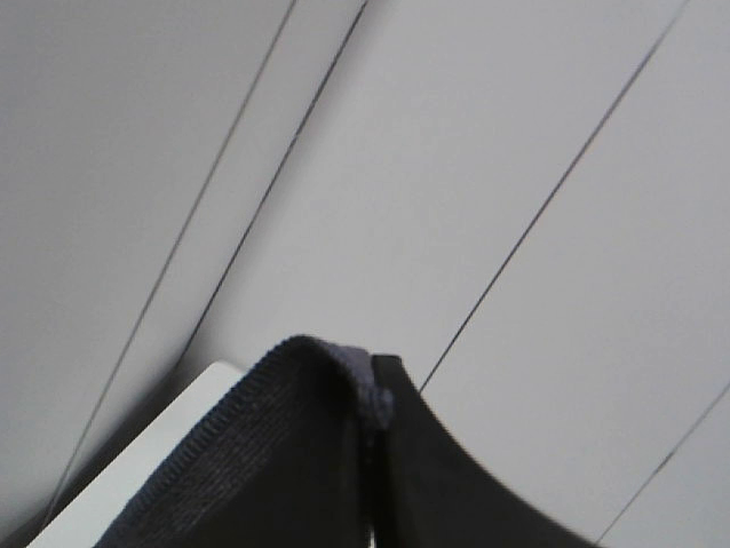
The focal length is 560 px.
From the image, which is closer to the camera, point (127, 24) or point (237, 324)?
point (127, 24)

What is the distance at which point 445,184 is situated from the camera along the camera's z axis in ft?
2.770

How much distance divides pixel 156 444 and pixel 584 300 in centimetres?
65.7

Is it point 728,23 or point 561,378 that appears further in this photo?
point 561,378

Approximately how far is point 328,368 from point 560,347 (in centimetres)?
87.1

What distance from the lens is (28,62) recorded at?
0.295m

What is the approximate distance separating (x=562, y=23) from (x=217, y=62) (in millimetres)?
491

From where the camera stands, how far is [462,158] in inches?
32.60

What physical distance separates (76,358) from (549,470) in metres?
0.792

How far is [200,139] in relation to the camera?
0.551 meters

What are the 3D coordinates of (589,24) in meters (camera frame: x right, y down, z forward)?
(0.299, -0.332, 0.744)

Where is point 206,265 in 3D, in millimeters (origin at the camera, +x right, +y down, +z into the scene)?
(-223, -11, 794)

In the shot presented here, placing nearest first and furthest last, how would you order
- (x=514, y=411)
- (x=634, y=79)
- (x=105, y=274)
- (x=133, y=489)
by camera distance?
(x=105, y=274) → (x=133, y=489) → (x=634, y=79) → (x=514, y=411)

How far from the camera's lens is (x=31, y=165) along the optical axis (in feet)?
1.126

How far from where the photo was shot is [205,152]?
22.80 inches

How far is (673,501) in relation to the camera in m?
0.982

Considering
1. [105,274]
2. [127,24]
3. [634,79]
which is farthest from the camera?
[634,79]

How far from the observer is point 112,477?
70.2 centimetres

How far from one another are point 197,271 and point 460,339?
1.404ft

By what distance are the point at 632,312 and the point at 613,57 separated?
0.379 meters

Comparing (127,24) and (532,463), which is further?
(532,463)

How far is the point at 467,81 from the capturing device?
797 millimetres

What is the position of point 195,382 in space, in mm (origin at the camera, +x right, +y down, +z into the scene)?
(-277, 177, 934)
